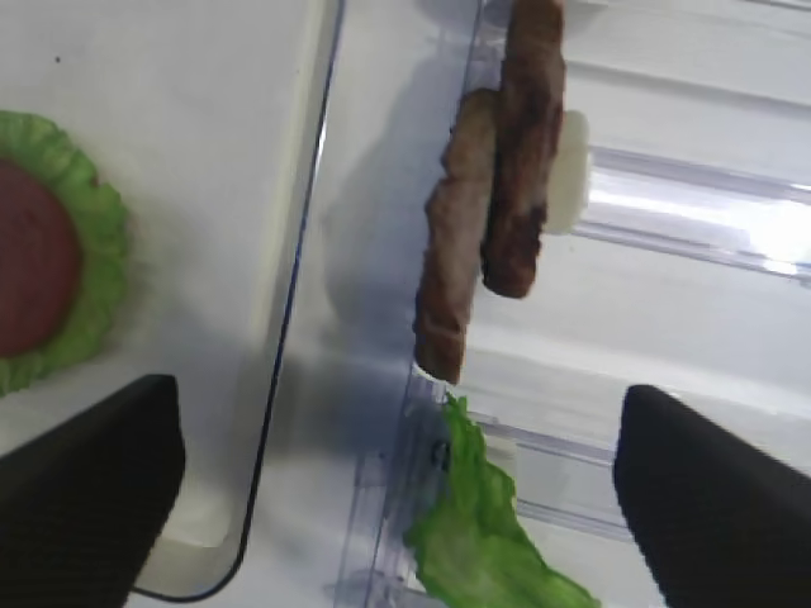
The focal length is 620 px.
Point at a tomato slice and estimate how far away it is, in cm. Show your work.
Position in the image: (32, 252)
Opposite edges: (41, 184), (41, 342)
Span in the image = 342 - 184 = 158 px
Real span ≈ 6.2 cm
Depth = focal length · real span / span in the image = 620 · 6.2 / 158 = 24.3 cm
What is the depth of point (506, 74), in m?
0.16
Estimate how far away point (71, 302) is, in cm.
24.6
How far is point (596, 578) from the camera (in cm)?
25.5
